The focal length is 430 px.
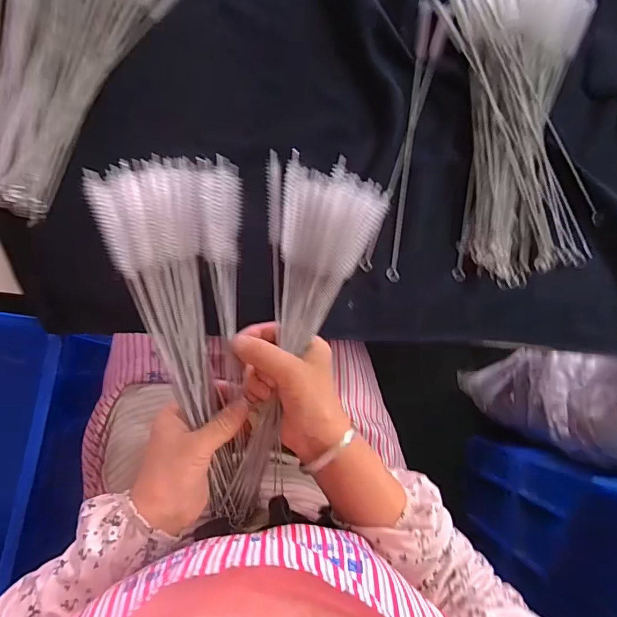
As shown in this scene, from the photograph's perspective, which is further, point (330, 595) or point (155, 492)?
point (155, 492)

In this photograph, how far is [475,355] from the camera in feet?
3.546

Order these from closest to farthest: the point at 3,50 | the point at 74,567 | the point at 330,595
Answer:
the point at 330,595, the point at 74,567, the point at 3,50

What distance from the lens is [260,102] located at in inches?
18.49

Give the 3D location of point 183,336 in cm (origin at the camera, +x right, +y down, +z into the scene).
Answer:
(-9.9, 2.3, 33.4)

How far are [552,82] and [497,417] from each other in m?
0.811

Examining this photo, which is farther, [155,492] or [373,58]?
[373,58]

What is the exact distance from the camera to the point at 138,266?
0.307 meters

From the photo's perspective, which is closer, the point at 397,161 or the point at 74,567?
the point at 74,567

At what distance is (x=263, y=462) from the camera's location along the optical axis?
0.367 m

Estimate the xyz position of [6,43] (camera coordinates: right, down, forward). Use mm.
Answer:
(-292, -255, 412)

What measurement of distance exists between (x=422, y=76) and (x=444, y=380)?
30.92 inches

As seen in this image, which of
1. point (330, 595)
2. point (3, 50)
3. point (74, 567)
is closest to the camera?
point (330, 595)

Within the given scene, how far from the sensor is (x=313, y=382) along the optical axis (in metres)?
0.328

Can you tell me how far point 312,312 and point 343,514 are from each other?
0.169 metres

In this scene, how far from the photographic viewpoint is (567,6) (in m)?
0.454

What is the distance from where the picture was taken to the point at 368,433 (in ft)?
1.573

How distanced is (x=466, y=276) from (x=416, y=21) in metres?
0.275

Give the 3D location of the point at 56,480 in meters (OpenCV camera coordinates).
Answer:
(-0.357, 0.245, 0.587)

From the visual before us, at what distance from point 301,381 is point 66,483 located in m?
0.484

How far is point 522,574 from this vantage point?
2.537ft

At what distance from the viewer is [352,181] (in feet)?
1.030

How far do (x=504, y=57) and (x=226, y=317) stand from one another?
388mm
